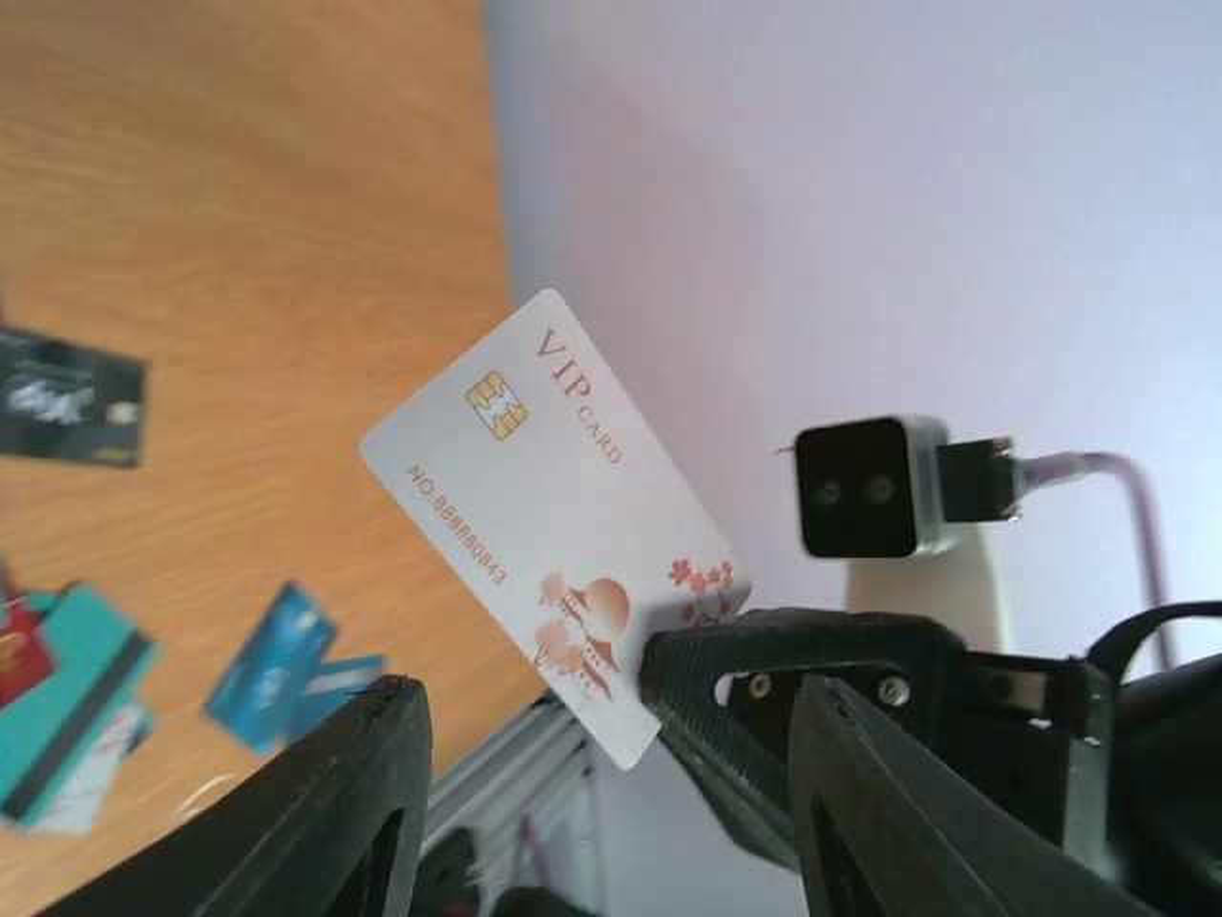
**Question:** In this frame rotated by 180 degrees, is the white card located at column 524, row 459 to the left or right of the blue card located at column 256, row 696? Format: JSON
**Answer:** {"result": "left"}

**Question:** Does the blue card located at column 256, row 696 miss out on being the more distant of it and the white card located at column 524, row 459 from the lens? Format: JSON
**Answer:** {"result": "no"}

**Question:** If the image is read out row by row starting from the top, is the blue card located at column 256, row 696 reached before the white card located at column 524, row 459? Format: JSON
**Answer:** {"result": "no"}

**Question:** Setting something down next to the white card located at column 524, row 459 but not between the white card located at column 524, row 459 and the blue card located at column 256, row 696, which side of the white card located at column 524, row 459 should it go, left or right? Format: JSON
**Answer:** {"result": "right"}

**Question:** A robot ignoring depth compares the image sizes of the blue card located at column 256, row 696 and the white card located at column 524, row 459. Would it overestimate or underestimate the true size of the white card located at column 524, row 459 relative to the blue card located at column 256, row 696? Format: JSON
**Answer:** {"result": "overestimate"}

